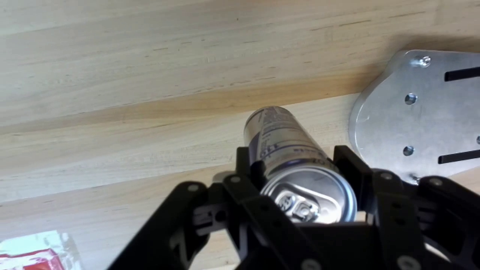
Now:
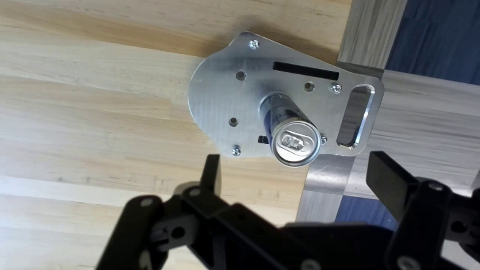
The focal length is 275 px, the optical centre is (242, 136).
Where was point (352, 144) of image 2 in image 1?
out of view
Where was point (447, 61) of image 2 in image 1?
out of view
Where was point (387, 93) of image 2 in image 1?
hidden
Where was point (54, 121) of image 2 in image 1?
hidden
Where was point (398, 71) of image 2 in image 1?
hidden
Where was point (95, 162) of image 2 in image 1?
hidden
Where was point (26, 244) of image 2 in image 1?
out of view
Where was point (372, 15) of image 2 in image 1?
out of view
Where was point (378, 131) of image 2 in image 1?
hidden
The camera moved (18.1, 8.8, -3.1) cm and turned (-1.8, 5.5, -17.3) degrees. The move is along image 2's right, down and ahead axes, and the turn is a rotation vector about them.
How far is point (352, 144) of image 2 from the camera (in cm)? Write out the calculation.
Match in image 1: out of view, so can't triangulate
Estimated depth ≈ 43.7 cm
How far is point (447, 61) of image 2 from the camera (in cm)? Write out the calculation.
Match in image 1: out of view, so can't triangulate
Estimated depth ≈ 113.8 cm
